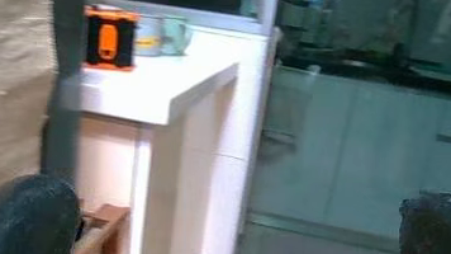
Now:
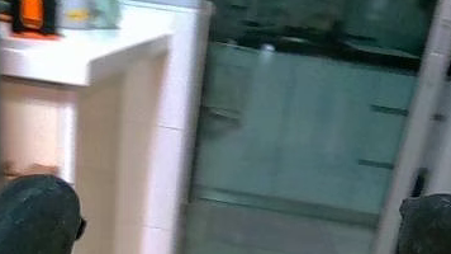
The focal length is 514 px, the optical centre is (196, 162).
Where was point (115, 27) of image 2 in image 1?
[183, 54]
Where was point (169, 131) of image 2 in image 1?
[229, 160]
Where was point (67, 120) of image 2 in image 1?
[142, 159]
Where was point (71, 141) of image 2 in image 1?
[140, 179]
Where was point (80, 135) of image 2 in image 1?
[149, 172]
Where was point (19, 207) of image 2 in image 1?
on the gripper
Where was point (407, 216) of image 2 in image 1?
on the gripper
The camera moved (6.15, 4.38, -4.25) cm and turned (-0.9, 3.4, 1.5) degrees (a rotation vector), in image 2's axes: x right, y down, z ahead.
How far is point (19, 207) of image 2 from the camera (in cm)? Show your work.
Match in image 1: it moves with the camera, so can't triangulate
Depth ~ 7.9 cm
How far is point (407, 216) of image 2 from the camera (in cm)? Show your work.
Match in image 1: it moves with the camera, so can't triangulate
Depth ~ 9.4 cm
